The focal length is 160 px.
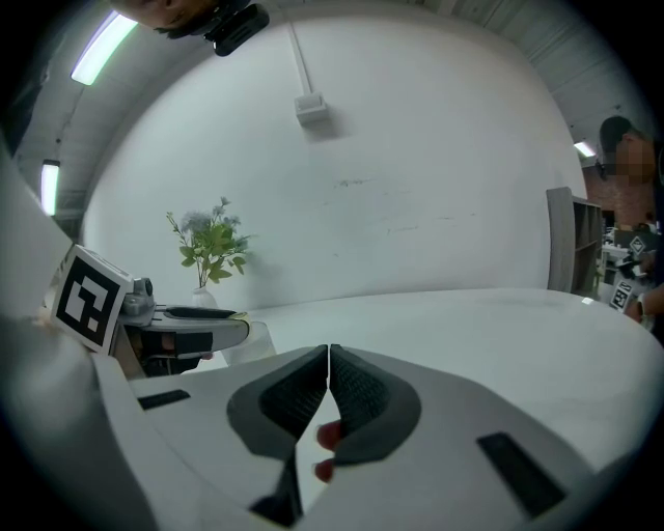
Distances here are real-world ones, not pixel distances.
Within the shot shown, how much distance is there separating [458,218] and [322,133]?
17.79 inches

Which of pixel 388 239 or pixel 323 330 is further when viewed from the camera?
pixel 388 239

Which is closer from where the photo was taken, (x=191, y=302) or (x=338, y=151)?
(x=338, y=151)

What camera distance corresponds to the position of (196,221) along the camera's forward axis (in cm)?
25.8

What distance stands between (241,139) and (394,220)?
0.534 meters

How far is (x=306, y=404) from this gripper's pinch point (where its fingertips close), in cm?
4.4

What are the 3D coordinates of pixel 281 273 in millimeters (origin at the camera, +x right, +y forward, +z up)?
(-145, 440, -20)

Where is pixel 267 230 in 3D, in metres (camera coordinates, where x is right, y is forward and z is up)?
(-0.185, 0.422, 0.101)

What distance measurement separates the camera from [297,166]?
38.4cm

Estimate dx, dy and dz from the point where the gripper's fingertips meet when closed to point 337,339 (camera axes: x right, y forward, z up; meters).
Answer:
(0.017, 0.168, -0.083)

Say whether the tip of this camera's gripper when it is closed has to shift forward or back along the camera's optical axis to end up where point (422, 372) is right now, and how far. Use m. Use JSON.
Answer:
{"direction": "back", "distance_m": 0.043}

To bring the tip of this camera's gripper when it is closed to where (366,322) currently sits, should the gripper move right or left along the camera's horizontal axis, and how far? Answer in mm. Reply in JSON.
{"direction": "right", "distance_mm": 78}

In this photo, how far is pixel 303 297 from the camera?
44.7cm

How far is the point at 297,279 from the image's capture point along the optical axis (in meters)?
0.439

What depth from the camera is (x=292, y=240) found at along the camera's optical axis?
1.382ft

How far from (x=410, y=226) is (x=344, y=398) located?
412mm

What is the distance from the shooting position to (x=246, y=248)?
1.421 ft

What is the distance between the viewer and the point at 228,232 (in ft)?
1.041

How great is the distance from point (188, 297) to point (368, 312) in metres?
0.676

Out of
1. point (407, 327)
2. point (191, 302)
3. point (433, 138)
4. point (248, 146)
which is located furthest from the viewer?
point (191, 302)

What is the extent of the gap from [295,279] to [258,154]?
392 millimetres

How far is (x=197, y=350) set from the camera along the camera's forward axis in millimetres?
110

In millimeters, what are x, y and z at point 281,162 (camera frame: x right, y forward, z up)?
(-142, 384, 293)

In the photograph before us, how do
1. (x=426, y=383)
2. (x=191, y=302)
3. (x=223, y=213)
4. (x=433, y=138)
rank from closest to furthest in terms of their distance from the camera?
1. (x=426, y=383)
2. (x=223, y=213)
3. (x=433, y=138)
4. (x=191, y=302)

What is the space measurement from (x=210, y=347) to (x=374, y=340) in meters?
0.240

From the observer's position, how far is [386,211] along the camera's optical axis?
0.386 m

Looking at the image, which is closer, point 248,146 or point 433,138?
point 433,138
